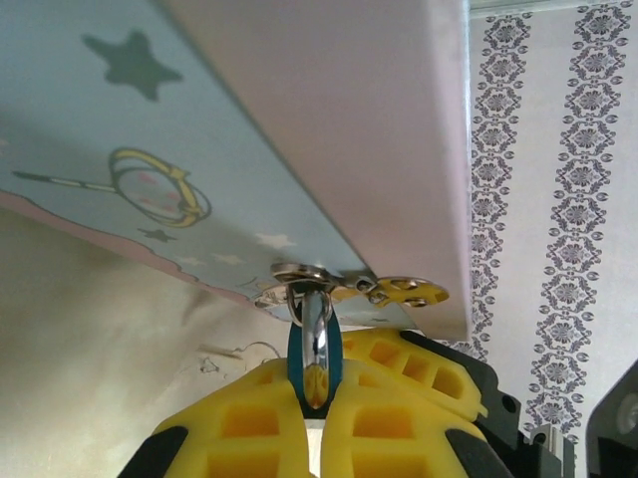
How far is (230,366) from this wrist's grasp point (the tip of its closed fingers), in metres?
0.08

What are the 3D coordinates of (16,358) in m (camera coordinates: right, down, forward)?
(-0.068, 0.027, 0.089)

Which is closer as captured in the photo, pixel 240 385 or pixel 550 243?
pixel 240 385

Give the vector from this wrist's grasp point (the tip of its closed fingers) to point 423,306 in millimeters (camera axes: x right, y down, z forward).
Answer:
(32, -15, 21)

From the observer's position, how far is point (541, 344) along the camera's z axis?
58.8 centimetres

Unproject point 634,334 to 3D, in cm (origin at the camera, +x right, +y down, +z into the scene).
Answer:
(45.2, 12.9, 54.4)

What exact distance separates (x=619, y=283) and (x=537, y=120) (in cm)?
27.5

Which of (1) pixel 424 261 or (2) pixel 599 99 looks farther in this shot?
(2) pixel 599 99

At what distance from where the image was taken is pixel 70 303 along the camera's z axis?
0.10 metres

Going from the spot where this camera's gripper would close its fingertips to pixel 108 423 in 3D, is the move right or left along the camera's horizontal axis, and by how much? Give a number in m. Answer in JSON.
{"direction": "left", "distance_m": 0.061}

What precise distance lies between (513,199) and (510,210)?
0.060 feet

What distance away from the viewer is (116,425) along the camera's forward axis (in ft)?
0.38

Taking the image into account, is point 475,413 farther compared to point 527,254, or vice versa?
point 527,254

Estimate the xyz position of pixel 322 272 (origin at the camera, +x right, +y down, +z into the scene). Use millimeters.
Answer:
(2, 7, 87)

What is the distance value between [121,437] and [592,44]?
78.5 centimetres

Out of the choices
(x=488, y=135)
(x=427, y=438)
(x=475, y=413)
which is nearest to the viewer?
(x=427, y=438)

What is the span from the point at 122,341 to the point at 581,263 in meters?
0.65

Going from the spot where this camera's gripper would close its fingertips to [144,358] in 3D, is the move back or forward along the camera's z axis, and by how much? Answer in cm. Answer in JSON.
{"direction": "forward", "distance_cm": 2.9}

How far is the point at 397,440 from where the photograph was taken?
0.06 meters

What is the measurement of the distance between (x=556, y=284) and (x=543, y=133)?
23.9 centimetres

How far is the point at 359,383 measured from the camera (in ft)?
0.27

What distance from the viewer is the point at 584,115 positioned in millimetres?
599

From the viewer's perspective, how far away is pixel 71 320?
3.92 inches

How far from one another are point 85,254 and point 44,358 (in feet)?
0.09

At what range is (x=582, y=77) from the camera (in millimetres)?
605

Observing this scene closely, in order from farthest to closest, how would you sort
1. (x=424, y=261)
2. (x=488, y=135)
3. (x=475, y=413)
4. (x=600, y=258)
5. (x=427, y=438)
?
(x=488, y=135) > (x=600, y=258) > (x=475, y=413) > (x=424, y=261) > (x=427, y=438)

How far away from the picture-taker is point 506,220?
62.7 cm
